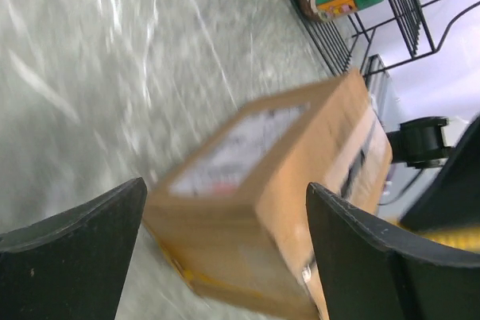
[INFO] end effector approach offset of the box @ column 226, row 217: 0.3 in
